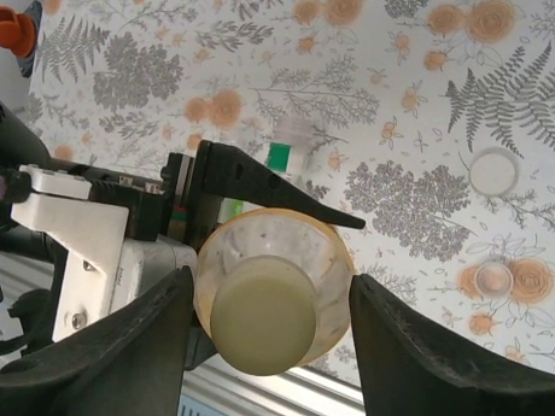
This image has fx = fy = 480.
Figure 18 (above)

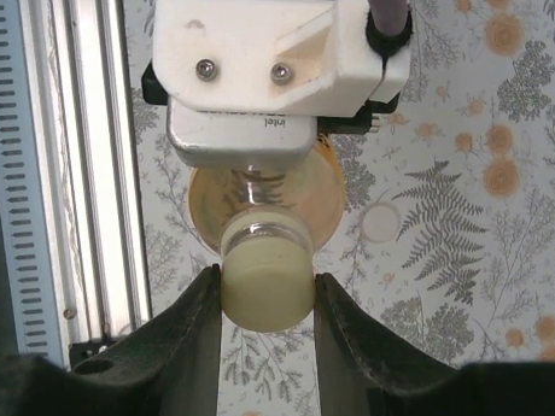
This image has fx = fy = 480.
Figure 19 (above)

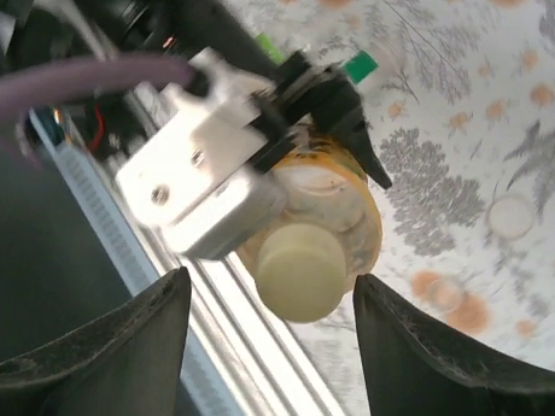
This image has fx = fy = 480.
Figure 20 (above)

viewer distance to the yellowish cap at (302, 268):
151 millimetres
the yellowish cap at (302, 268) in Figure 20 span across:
30 millimetres
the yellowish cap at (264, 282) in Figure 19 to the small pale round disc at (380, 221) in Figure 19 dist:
372 millimetres
